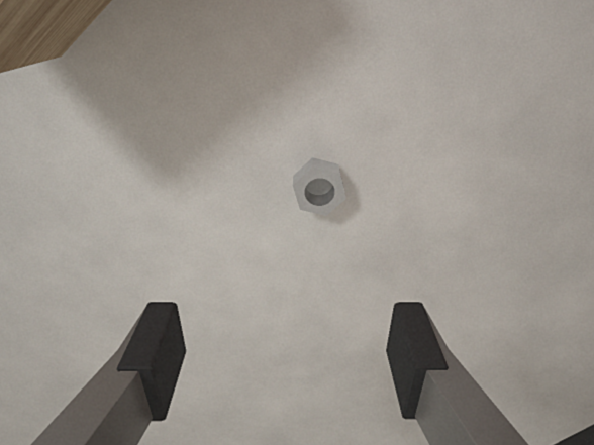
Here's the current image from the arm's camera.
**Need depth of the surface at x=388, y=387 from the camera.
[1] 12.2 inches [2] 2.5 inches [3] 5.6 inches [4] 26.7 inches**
1

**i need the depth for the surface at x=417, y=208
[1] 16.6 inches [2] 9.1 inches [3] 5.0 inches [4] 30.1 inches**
2

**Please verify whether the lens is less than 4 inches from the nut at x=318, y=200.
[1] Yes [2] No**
2

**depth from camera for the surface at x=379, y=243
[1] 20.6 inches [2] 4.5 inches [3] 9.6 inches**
3

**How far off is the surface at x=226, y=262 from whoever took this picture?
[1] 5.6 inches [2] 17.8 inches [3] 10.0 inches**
3

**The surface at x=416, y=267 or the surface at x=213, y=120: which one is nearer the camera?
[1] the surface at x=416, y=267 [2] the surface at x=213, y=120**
2

